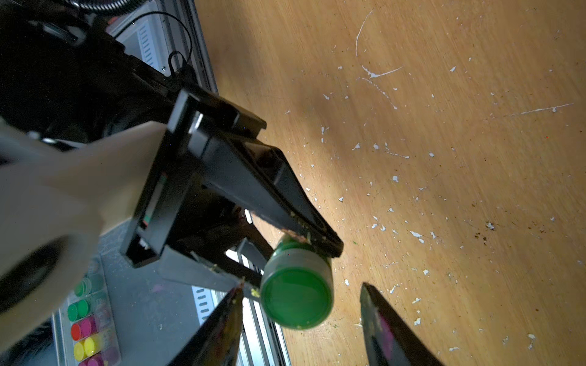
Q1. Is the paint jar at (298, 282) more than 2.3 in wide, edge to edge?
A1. no

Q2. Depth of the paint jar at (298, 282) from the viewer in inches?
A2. 3.5

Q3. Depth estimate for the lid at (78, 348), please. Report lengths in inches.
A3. 15.3

